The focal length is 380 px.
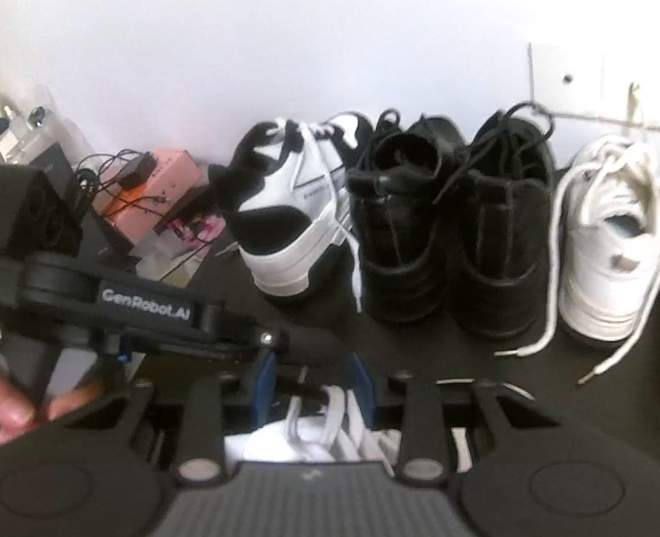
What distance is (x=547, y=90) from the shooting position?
33.4cm

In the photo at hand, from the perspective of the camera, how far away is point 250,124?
0.534 meters

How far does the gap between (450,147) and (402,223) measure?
0.292ft

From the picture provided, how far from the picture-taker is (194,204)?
0.581 m

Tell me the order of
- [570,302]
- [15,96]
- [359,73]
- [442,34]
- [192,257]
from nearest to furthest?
[570,302]
[442,34]
[359,73]
[192,257]
[15,96]

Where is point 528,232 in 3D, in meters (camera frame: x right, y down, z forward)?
(0.137, -0.025, 0.236)

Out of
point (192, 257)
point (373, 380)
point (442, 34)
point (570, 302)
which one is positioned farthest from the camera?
point (192, 257)

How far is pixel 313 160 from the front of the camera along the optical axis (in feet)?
1.112

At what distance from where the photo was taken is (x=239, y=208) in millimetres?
305

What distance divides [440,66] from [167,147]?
50.9 centimetres

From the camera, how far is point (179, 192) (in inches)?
22.84

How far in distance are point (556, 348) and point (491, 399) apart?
246mm

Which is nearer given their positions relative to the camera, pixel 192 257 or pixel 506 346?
pixel 506 346

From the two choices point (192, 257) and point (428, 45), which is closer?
point (428, 45)

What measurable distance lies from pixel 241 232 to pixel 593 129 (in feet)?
1.329

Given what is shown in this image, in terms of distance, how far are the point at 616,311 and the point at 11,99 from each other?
1.283 meters

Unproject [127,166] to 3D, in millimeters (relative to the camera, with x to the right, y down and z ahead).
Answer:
(-346, -177, 569)

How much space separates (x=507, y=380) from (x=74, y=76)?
871mm

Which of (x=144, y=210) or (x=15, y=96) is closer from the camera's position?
(x=144, y=210)

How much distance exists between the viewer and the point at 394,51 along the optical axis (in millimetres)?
381

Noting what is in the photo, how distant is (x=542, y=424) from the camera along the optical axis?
67mm

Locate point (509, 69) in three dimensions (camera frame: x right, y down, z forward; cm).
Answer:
(19.9, -21.6, 34.0)

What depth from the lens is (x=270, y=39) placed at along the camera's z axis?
16.53 inches
